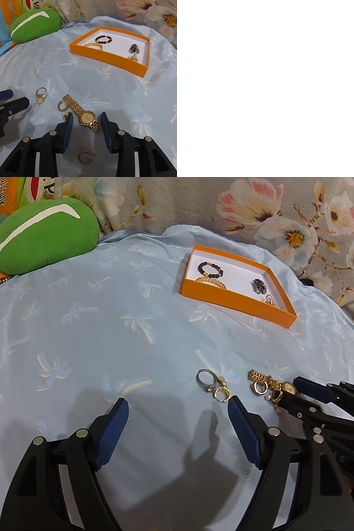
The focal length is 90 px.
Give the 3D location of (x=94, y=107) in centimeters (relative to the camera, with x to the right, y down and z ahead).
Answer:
(1.0, 2.8, 13.6)

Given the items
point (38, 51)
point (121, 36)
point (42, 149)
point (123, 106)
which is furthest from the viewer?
point (121, 36)

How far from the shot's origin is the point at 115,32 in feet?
1.029

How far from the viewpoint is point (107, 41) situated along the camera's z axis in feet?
0.912

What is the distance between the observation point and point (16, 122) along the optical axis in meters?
0.113

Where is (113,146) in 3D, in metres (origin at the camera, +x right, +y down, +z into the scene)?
(0.021, 0.047, 0.063)

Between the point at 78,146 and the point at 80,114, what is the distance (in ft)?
0.142

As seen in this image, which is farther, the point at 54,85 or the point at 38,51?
the point at 38,51

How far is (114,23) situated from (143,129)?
417 millimetres

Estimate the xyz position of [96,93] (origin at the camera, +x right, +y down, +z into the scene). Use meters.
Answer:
(0.012, 0.008, 0.154)

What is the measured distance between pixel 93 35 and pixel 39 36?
0.329 meters

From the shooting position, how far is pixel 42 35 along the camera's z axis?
1.374 ft

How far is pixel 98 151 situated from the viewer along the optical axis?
0.094 meters

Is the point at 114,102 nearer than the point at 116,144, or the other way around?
the point at 116,144

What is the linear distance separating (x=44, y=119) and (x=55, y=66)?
0.135m

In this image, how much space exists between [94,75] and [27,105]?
0.132 metres

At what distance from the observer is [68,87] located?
0.537ft

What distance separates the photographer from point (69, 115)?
0.361ft

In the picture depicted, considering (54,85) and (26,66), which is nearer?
(54,85)

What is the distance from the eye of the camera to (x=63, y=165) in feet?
0.262

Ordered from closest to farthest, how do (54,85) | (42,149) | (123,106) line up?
(42,149) → (123,106) → (54,85)

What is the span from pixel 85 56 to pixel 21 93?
0.177 metres

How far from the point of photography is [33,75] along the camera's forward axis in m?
0.191
